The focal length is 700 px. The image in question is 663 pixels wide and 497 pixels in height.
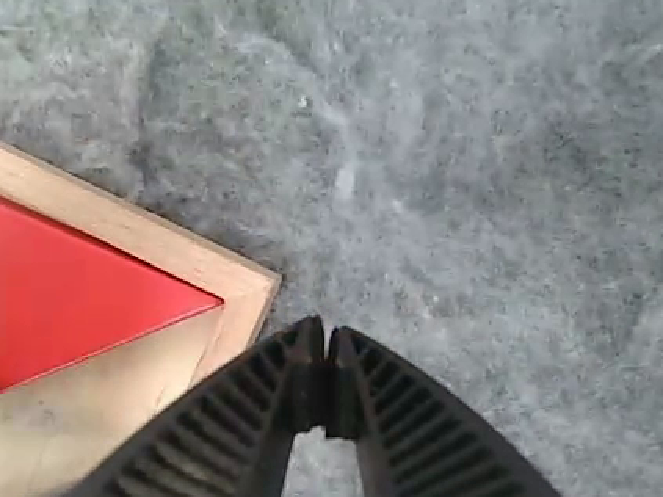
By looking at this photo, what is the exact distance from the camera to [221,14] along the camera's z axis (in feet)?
0.605

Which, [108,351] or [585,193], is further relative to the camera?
[108,351]

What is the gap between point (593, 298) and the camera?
0.576 feet

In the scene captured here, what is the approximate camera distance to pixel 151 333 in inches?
7.58

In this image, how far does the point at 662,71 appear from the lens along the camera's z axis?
16.7 centimetres

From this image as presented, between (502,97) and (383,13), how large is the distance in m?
0.037

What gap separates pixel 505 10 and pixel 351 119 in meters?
0.047

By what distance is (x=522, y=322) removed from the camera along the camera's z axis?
179 mm

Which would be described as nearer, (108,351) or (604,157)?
(604,157)

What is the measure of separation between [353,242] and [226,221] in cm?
3.4

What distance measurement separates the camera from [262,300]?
18.0cm

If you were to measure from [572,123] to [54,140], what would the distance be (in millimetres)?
136

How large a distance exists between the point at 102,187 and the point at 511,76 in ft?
0.364

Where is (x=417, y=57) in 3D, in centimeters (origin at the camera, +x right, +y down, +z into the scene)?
(2.2, -4.8, 17.7)

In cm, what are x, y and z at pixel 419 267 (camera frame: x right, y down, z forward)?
(2.3, 0.5, 18.2)

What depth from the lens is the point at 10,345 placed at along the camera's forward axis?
0.191 m

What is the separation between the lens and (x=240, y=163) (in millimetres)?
187

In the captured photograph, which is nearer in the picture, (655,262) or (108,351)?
(655,262)

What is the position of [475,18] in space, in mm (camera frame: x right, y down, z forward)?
(36, -58, 174)

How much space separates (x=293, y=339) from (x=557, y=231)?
0.278 feet

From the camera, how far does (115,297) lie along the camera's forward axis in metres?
0.186
